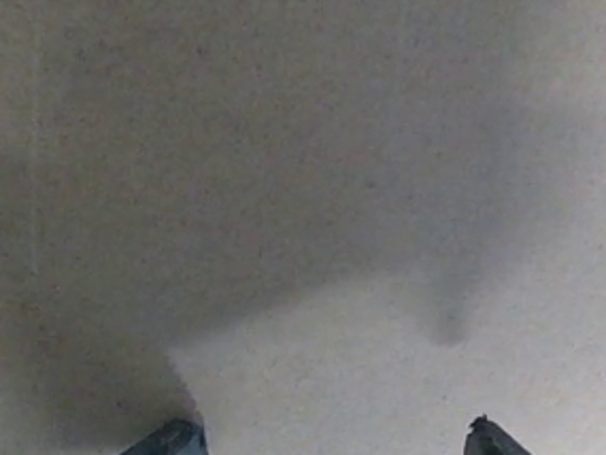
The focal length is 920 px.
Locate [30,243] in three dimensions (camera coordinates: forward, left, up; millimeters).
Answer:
(117, 34, -2)

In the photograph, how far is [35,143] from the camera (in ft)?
0.36

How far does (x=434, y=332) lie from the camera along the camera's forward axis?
6.08 inches

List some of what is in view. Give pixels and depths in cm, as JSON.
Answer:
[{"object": "backing board", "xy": [315, 64], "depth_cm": 11.6}]

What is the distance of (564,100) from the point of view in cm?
13.3

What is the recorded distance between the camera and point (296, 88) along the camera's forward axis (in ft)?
0.38

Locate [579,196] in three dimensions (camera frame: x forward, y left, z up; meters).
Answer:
(0.147, -0.045, 0.005)

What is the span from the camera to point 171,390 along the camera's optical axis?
14.1 cm

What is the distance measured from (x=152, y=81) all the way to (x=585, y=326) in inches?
3.88

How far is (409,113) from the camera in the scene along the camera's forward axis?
0.12 m

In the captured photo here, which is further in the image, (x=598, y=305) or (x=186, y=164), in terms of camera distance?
(x=598, y=305)

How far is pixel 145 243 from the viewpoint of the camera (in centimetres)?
12.4

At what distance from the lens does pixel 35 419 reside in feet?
0.45

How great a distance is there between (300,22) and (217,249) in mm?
34

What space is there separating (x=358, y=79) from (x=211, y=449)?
6.9 cm

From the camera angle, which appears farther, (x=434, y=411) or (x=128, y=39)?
(x=434, y=411)
